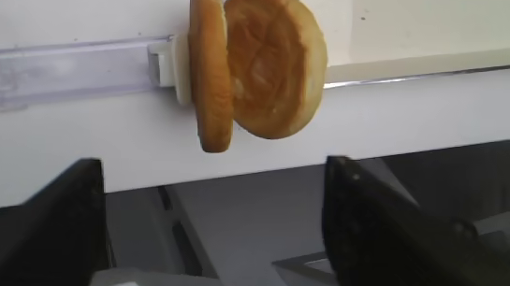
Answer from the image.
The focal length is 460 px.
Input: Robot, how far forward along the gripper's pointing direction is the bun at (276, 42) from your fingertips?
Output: Around 129 mm.
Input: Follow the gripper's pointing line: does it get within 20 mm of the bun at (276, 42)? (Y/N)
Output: N.
